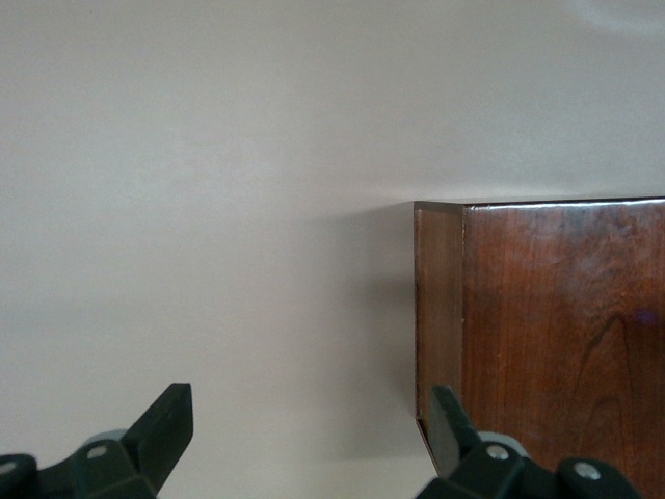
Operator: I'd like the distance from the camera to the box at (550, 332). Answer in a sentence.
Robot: Relative to the camera, the box at (550, 332) sits at a depth of 401 mm.
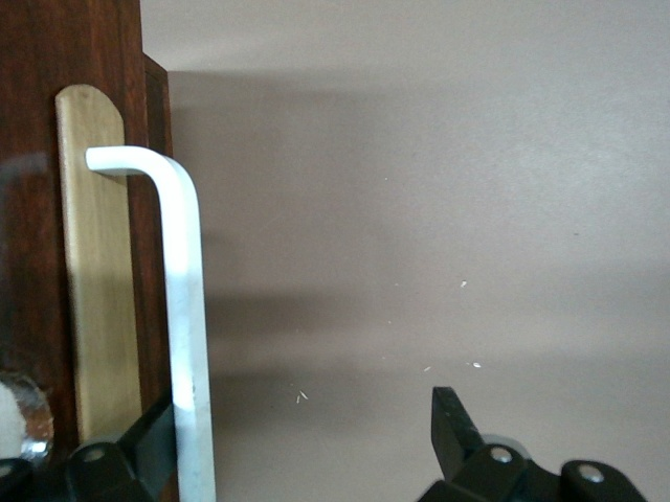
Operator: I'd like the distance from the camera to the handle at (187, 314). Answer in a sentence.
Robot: Relative to the camera, the handle at (187, 314) sits at a depth of 125 mm.
